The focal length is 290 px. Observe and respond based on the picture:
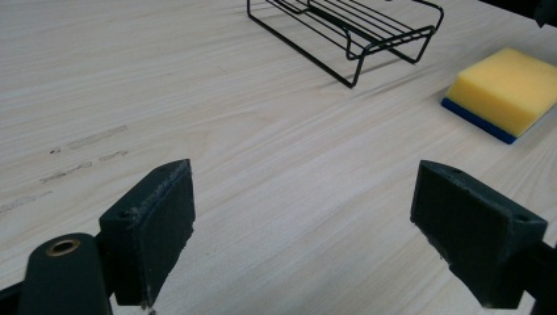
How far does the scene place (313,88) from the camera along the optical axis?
279mm

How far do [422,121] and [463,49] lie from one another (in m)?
0.188

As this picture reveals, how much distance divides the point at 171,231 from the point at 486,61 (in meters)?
0.327

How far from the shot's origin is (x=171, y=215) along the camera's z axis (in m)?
0.080

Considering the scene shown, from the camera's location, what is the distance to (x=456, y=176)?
0.082 metres

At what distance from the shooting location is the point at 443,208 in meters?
0.083

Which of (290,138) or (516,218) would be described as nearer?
(516,218)

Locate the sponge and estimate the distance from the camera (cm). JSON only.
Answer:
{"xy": [505, 92], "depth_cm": 23.9}

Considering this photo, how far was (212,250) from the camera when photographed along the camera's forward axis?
6.40 inches

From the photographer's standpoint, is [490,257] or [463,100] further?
[463,100]

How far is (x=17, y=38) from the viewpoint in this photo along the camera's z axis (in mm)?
297

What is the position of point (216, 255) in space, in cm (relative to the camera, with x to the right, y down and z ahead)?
(-3.5, 5.5, 16.1)

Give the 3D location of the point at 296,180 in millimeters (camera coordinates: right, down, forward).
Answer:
(12, 16, 201)

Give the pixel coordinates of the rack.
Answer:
(348, 25)

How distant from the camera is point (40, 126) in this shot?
216mm

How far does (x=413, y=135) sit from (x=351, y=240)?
0.400ft

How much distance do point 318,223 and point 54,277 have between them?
144 millimetres

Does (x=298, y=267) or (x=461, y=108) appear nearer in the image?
(x=298, y=267)

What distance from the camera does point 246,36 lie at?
34.3 cm
